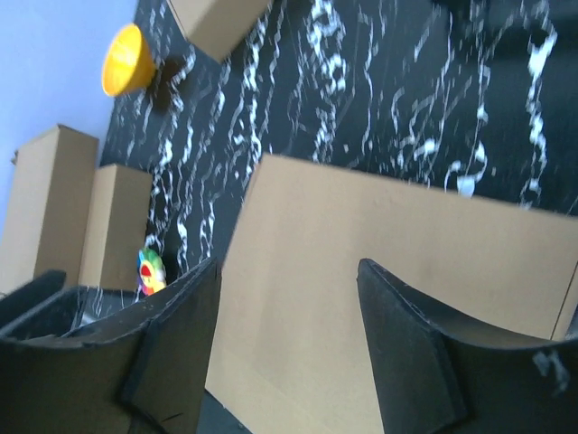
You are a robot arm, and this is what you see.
### Is pixel 169,90 at less than 230 mm from the camera?
nope

### Distance of pixel 94,97 from the lens? Tell me briefly.
The camera sees pixel 94,97 at a depth of 715 mm.

### How far from the camera would you say pixel 493,278 is? Tell me briefly.
The z-distance from the camera to pixel 493,278 is 203 mm.

### How far is pixel 462,137 from where the picture was taken? Tell me briefly.
The camera is separated from pixel 462,137 by 287 mm.

### Distance of pixel 363,49 from the lens? Tell me briefly.
Pixel 363,49 is at a depth of 362 mm.

### Check whether pixel 153,351 lies at a greater depth than pixel 346,267.
nope

